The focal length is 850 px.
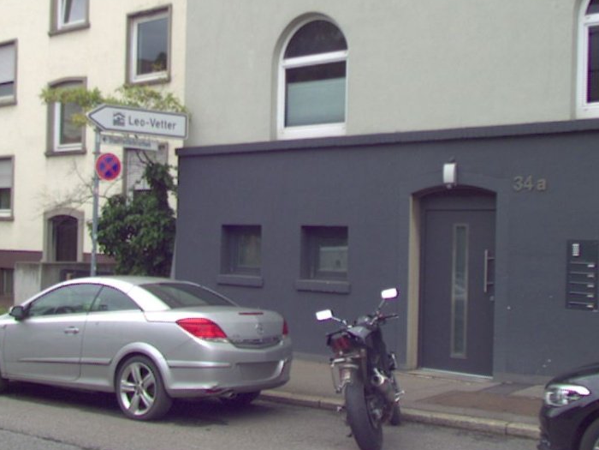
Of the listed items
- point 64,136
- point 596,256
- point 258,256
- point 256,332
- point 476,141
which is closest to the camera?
point 256,332

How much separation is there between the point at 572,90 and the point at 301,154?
3770 mm

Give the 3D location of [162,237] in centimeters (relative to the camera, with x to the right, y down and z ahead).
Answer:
(-228, 20, 1397)

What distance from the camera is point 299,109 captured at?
41.6 feet

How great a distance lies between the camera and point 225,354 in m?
7.99

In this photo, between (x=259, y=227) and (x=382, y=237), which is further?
(x=259, y=227)

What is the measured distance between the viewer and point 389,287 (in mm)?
11335

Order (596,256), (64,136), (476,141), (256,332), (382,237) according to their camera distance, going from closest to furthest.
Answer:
(256,332)
(596,256)
(476,141)
(382,237)
(64,136)

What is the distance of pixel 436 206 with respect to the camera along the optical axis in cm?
1126

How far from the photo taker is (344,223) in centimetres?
1174

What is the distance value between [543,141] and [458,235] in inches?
62.1

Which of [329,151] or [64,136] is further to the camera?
[64,136]

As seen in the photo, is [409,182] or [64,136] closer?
[409,182]

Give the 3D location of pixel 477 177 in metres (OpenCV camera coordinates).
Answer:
(2.14, -0.56, 10.70)

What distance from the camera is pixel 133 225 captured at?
46.8ft

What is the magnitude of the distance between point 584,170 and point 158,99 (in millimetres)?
10561

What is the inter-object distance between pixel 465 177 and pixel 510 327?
184 cm

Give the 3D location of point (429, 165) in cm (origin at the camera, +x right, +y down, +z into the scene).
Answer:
(162, -73, 1103)

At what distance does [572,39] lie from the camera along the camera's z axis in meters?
10.1

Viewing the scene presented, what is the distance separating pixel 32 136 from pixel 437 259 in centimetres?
1302

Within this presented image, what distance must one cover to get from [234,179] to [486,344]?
14.5 feet

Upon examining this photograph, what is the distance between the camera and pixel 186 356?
7988mm

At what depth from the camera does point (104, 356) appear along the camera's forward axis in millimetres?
8547
